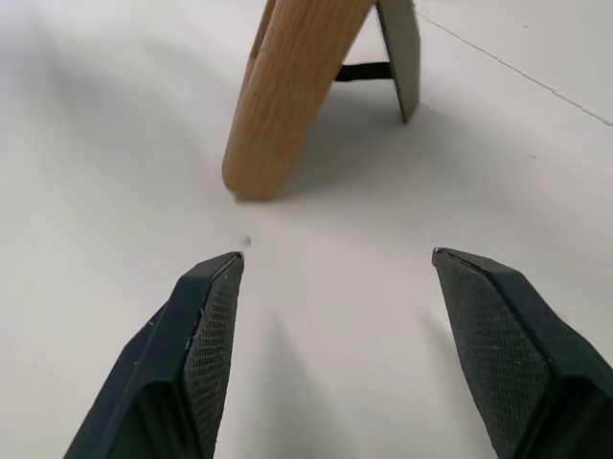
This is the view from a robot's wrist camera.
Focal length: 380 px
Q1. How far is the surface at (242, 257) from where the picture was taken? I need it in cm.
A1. Around 10.7 cm

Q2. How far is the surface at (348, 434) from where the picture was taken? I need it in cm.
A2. Around 11.5 cm

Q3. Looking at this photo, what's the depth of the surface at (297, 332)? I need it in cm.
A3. Around 14.0 cm

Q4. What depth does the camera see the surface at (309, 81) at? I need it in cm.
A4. Around 15.3 cm

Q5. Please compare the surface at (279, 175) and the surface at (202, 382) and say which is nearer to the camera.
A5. The surface at (202, 382)

